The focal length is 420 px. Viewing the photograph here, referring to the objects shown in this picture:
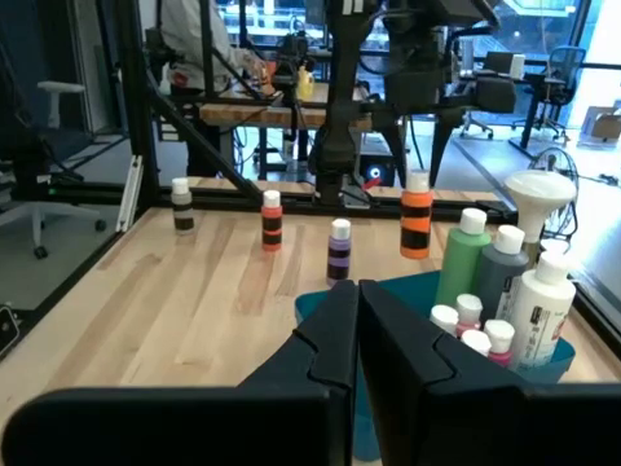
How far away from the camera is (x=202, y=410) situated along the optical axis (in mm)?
34

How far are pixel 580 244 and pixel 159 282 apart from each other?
2.58 m

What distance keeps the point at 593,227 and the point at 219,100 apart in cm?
243.7

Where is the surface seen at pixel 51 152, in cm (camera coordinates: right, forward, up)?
(-52.8, 86.9, 16.5)

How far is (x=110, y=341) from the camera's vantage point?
506 mm

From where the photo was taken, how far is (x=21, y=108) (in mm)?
804

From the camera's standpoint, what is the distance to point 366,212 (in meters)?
0.84

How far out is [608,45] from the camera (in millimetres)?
3860

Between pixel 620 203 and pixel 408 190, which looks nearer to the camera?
pixel 408 190

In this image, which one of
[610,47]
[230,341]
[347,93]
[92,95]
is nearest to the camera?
[230,341]

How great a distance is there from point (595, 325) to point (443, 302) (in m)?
0.23

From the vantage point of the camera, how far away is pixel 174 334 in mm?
522

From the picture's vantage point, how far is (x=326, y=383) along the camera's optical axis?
0.06 metres

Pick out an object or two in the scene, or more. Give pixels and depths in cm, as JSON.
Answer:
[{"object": "tall white bottle", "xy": [545, 311], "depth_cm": 38.5}]

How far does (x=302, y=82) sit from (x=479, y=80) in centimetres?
154.0

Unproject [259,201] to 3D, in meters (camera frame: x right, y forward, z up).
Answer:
(-0.101, 0.845, 0.063)

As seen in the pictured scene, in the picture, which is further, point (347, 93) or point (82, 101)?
point (82, 101)

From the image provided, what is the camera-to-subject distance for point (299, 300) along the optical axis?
1.585 feet
